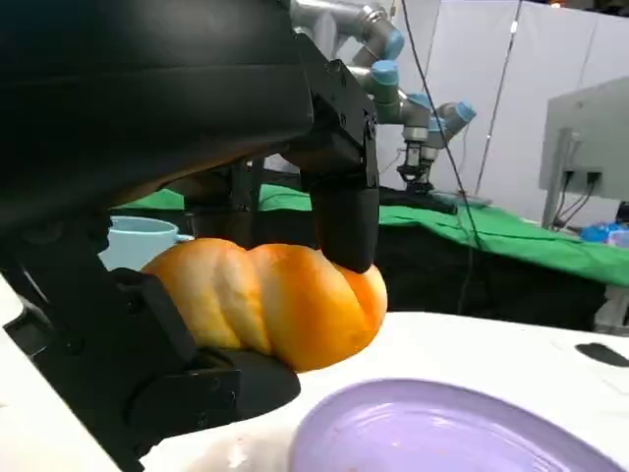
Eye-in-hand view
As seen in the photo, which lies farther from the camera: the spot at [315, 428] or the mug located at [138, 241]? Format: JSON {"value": "mug located at [138, 241]"}
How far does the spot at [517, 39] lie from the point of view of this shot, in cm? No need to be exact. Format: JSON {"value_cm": 193}
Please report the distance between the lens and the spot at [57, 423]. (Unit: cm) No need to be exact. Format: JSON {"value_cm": 24}
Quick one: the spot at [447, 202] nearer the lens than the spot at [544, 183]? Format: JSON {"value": true}
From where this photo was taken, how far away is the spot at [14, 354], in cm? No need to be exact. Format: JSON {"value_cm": 30}
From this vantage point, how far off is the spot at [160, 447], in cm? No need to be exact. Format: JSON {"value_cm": 23}
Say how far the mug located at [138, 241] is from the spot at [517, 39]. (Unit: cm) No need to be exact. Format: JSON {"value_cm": 221}
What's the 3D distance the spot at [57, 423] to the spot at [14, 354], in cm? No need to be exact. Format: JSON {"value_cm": 10}
